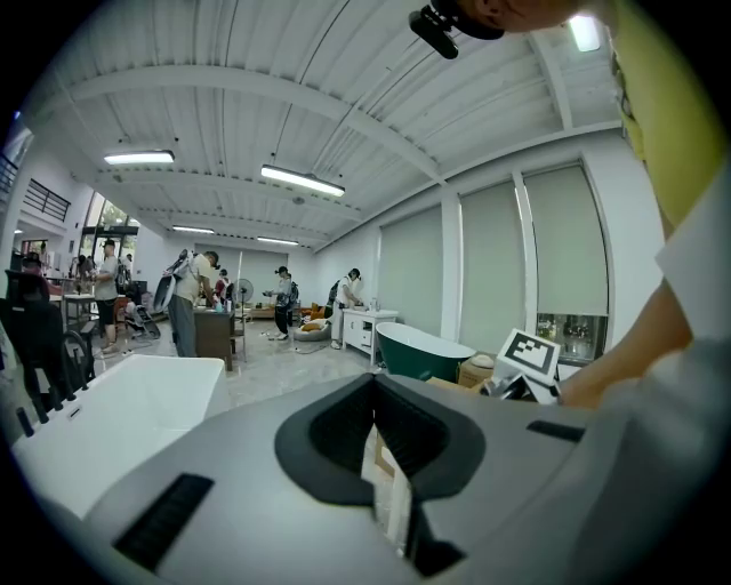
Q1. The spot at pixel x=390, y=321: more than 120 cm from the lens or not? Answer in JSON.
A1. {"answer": true}

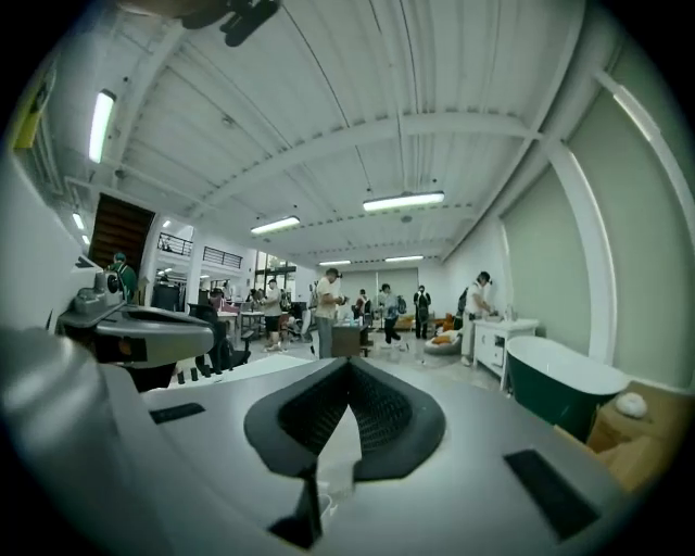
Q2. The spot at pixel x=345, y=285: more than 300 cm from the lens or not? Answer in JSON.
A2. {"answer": true}

